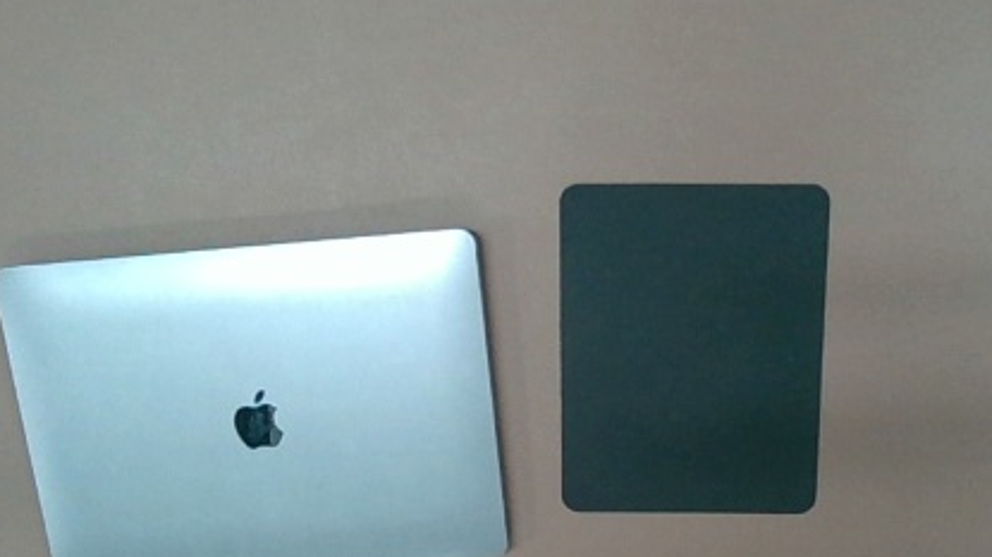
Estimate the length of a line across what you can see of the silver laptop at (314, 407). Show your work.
Actual span ≈ 30.5 cm
Edges: (24, 432), (491, 392)
Apparent span = √((491 − 24)² + (432 − 392)²) = 469 px
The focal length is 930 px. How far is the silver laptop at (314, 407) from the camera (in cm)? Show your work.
Distance = focal length × actual span / apparent span = 930 × 30.5 / 469 = 60.5 cm
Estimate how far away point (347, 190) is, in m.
0.566
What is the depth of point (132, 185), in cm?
56.7
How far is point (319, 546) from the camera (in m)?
0.605
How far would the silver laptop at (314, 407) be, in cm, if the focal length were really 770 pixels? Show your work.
Distance = focal length × actual span / apparent span = 770 × 30.5 / 469 = 50.1 cm
